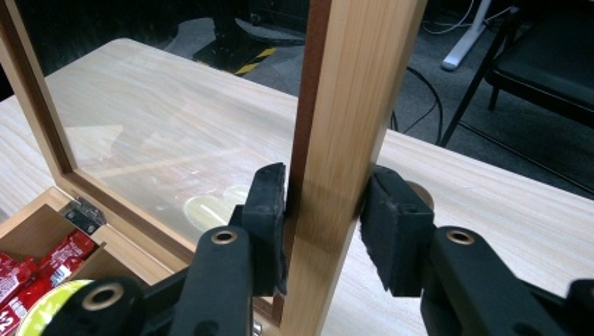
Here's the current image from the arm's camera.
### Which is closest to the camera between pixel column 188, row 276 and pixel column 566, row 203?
Pixel column 188, row 276

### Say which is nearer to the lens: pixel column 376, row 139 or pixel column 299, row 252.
Pixel column 376, row 139

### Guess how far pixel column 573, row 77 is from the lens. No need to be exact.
711 mm

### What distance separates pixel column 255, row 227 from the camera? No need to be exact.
73 mm

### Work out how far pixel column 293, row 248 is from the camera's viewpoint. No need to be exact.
104 mm

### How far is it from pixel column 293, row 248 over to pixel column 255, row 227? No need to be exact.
36 mm

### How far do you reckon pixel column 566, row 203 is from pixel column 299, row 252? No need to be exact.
310 mm

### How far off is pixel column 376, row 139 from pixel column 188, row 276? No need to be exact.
52 mm

